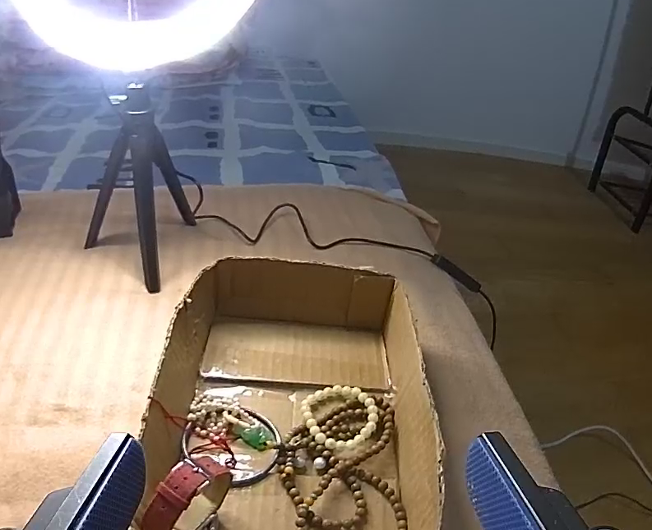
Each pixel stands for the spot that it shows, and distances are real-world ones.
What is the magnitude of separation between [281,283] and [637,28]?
2123 mm

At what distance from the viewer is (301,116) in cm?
99.8

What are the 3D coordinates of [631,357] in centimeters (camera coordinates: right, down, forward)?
(67.8, 19.2, 95.9)

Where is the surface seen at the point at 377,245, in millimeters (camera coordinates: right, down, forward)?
(60, -23, 585)

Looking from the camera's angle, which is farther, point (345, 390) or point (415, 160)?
point (415, 160)

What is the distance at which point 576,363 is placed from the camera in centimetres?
92.7

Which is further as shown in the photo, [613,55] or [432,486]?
[613,55]

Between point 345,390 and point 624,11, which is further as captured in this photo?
point 624,11

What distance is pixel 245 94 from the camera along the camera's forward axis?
3.597 feet

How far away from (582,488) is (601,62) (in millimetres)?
1787

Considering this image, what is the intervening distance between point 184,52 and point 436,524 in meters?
0.414

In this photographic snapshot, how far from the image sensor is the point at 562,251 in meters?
1.307

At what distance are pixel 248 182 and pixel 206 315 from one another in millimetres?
337

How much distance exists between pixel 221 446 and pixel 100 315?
0.619ft

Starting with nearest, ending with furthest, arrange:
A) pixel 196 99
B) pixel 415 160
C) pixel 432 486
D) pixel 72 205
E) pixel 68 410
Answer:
pixel 432 486
pixel 68 410
pixel 72 205
pixel 196 99
pixel 415 160

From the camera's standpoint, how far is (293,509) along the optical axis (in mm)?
290

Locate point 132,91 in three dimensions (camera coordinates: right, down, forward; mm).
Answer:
(-176, -163, 426)

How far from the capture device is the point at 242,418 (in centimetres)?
34.4

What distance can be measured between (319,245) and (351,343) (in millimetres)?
172

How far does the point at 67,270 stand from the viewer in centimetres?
48.0

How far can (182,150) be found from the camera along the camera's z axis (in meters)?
0.789

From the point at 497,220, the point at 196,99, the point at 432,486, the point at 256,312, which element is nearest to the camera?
the point at 432,486

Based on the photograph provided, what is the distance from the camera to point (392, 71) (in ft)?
5.585
